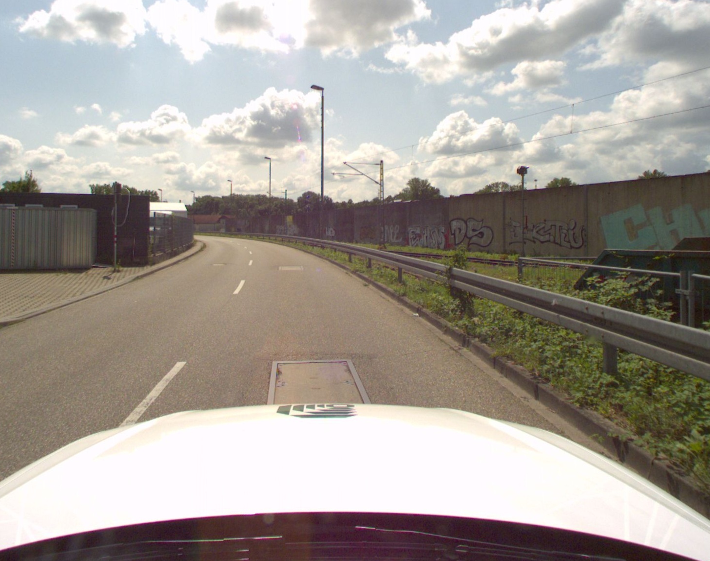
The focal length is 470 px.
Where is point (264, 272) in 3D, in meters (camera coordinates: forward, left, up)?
(16.78, 3.28, 0.30)

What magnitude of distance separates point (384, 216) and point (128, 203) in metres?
30.0

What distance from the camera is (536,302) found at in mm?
5502

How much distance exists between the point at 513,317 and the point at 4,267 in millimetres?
16960

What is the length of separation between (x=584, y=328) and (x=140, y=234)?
1896 cm

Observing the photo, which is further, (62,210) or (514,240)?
(514,240)

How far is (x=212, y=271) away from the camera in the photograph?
1744 centimetres

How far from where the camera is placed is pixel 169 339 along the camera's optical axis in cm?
669

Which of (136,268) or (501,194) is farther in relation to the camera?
(501,194)

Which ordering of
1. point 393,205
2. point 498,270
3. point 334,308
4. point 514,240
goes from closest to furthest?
point 334,308 < point 498,270 < point 514,240 < point 393,205

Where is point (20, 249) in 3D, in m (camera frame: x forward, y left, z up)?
(15.57, 11.76, 1.02)

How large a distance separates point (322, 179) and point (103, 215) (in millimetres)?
13497

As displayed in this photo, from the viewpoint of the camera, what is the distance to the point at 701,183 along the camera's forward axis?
21.1 meters

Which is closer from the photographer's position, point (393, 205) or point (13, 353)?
point (13, 353)

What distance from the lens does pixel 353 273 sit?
1583 cm

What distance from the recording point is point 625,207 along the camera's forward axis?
24204 mm

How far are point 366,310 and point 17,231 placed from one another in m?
13.8

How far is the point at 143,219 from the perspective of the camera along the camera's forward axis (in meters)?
19.5

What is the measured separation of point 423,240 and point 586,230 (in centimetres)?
1552

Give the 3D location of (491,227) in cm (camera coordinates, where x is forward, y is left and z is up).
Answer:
(3270, -894, 360)

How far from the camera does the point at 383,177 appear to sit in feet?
135

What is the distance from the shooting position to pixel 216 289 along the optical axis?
40.4 feet

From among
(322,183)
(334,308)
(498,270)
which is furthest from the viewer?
(322,183)
